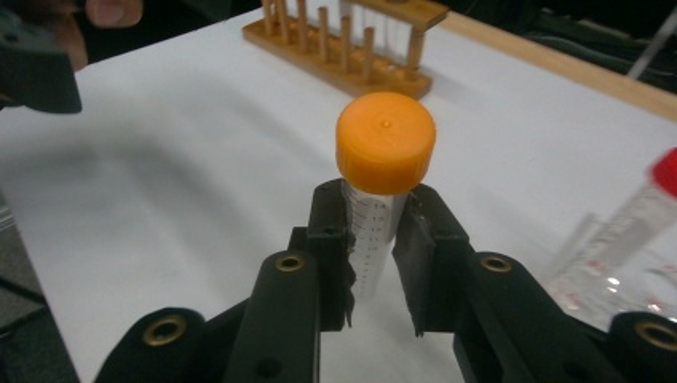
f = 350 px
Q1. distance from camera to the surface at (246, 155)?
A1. About 30.7 centimetres

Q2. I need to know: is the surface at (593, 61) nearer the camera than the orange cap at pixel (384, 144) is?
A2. No

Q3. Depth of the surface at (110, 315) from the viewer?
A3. About 21.4 centimetres

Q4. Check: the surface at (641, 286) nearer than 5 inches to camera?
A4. No

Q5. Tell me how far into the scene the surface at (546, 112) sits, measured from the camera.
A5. About 34.7 centimetres

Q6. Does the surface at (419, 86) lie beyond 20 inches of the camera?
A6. No

